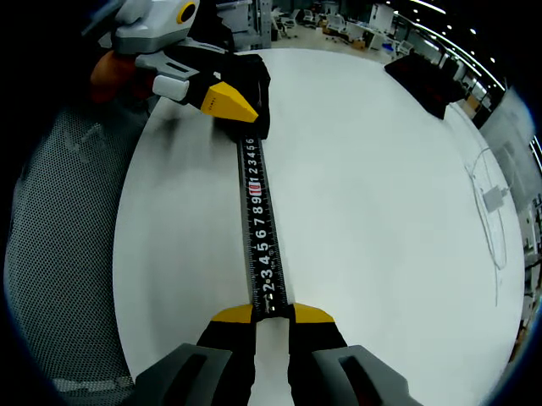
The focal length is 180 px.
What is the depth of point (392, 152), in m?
0.170
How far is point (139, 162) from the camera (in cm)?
17.3
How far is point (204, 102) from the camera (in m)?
0.124
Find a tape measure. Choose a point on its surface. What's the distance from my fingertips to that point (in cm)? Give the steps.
Where the fingertips would meet: pixel (278, 297), depth ≈ 12.5 cm
Tape measure: pixel (266, 278), depth ≈ 11.2 cm
Ahead = object depth − fingertip depth = 11.2 − 12.5 = -1.3 cm
Right of the fingertips ≈ -0.8 cm
Down from the fingertips ≈ -2.0 cm
Straight-line distance = √(ahead² + right² + down²) = √((-1.3)² + (-0.8)² + (-2.0)²) = 2.5 cm
